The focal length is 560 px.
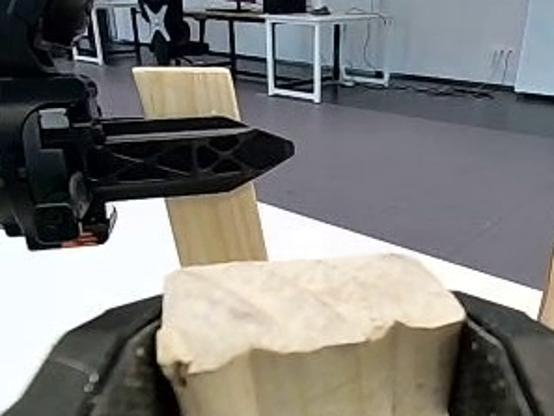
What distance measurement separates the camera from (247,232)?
0.235 metres

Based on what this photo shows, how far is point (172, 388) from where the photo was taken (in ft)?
0.285

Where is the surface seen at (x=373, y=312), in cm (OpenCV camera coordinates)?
(1.4, 1.6, 8.2)

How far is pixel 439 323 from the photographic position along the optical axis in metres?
0.079

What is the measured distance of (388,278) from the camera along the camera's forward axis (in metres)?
0.090

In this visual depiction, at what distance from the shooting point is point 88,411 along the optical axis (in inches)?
2.52

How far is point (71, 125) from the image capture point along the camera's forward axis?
0.206 metres

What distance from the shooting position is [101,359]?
7.2cm

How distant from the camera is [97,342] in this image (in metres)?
0.076

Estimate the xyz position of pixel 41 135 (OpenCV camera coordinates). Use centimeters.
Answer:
(-7.9, -2.4, 20.1)

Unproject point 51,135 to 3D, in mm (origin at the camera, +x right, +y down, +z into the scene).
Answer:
(-76, -24, 202)

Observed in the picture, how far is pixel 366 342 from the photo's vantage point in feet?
0.256

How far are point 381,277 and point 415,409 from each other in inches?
0.85
